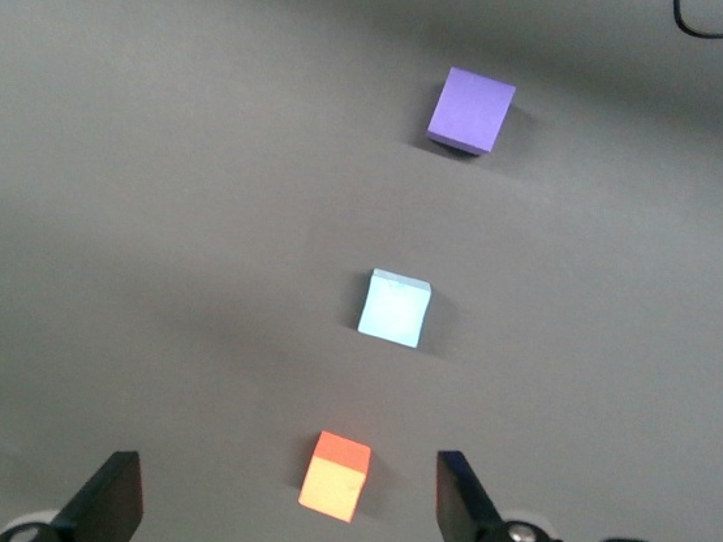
Prompt: Which horizontal direction in the image must a gripper holding the orange block at pixel (336, 477) go to deliver it to the purple block at pixel (472, 107), right or left?
Response: right

Prompt: Trimming the picture strip by strip from its top, does the purple block at pixel (472, 107) survive longer than the orange block at pixel (336, 477)?
Response: no

Prompt: If the picture were mirrored vertically, on which side of the orange block at pixel (336, 477) would the purple block at pixel (472, 107) show up, left or right?
Response: right

